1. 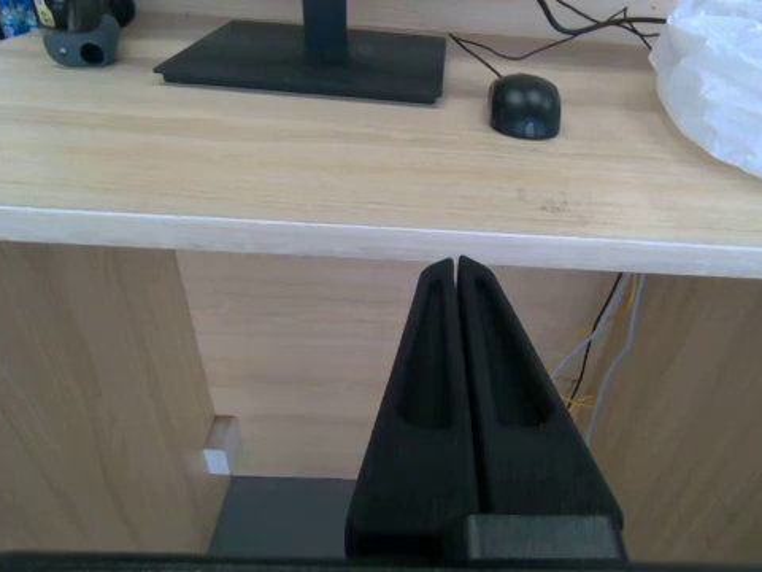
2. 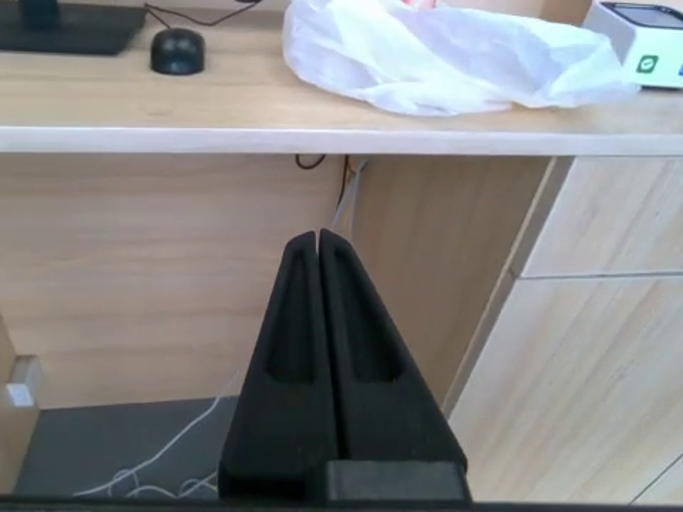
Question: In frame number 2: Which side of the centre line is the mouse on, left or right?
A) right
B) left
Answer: B) left

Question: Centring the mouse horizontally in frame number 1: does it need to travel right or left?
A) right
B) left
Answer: B) left

